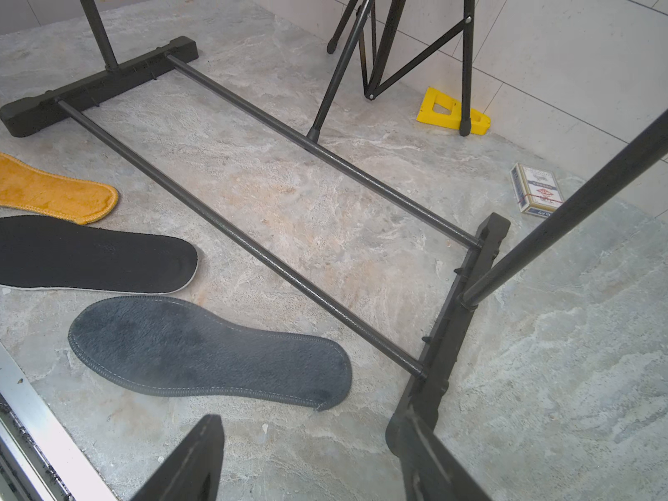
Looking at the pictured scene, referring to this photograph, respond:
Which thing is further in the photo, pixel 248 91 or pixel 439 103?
pixel 439 103

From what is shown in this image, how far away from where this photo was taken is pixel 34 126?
13.70 inches

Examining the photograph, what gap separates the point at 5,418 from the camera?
195 millimetres

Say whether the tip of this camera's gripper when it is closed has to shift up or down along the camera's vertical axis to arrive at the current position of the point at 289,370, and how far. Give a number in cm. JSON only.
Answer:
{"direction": "down", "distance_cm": 5.1}

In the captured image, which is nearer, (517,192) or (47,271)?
(47,271)

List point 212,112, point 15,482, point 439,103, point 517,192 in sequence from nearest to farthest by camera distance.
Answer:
point 15,482 < point 212,112 < point 517,192 < point 439,103

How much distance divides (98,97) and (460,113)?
0.597 m

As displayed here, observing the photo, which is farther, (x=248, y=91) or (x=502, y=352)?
(x=248, y=91)

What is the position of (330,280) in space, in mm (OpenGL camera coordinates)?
(-7, -34, -324)

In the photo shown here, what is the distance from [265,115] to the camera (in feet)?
1.468

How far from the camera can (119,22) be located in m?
0.532

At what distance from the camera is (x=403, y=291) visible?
0.337 meters

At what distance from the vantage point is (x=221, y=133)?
422 mm

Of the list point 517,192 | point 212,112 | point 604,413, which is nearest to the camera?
point 604,413

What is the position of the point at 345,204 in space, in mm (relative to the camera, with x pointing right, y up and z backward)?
(13, 58, -394)

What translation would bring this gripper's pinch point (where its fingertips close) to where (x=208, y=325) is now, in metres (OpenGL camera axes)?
(-0.116, -0.014, -0.170)

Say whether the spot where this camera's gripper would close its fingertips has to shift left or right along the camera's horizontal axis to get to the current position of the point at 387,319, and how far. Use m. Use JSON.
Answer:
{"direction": "right", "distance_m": 0.066}

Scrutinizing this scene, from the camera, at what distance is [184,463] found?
0.064 m

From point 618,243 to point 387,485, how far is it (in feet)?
1.680

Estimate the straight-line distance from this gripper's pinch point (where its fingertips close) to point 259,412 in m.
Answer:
0.178

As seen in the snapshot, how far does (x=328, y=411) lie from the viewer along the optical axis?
254 millimetres

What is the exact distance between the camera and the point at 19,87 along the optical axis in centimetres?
39.0

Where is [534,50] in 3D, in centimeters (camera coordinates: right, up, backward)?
(31.3, 29.4, -49.3)

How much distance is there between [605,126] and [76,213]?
0.767 metres

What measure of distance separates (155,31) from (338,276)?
1.944ft

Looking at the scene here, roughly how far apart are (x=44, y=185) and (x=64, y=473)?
29.3cm

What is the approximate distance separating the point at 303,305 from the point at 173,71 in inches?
18.31
